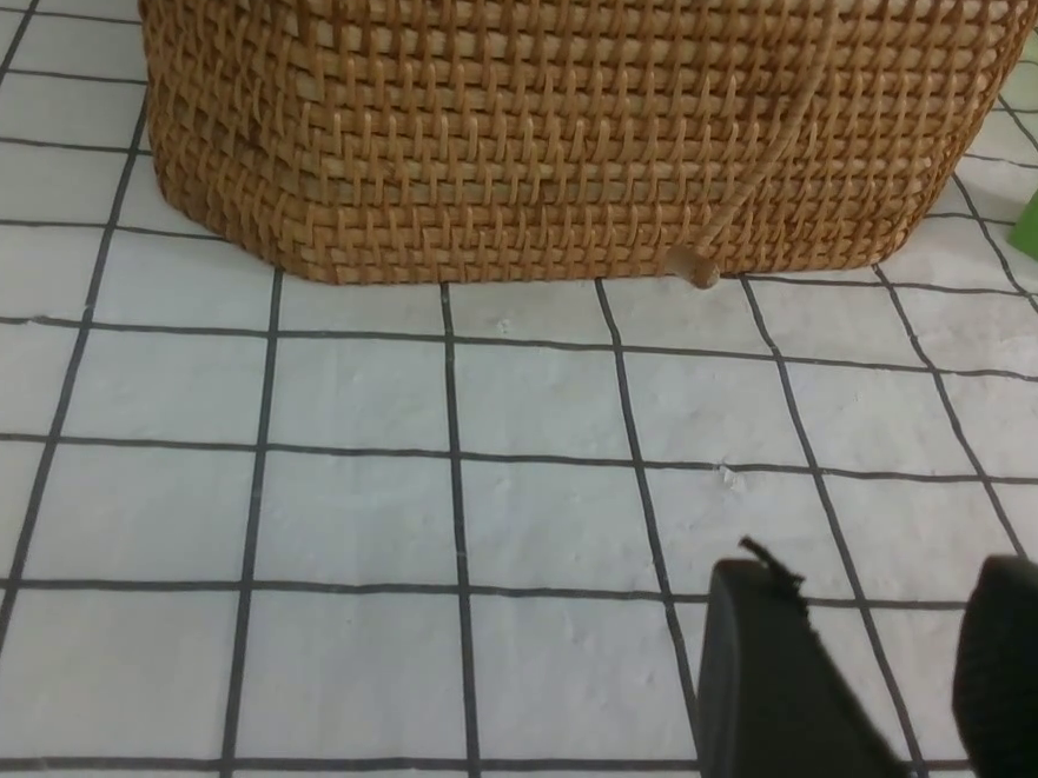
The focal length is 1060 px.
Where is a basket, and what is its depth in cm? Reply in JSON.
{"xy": [553, 107], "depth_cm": 26.9}
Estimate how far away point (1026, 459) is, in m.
0.29
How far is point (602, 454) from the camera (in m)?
0.27
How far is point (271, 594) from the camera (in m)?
0.23
